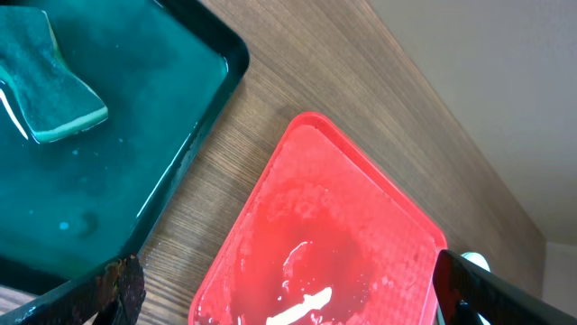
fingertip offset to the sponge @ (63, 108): 17 centimeters left / 1 centimeter up / 14 centimeters forward
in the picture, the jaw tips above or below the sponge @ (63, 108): below
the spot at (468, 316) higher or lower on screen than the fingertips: lower
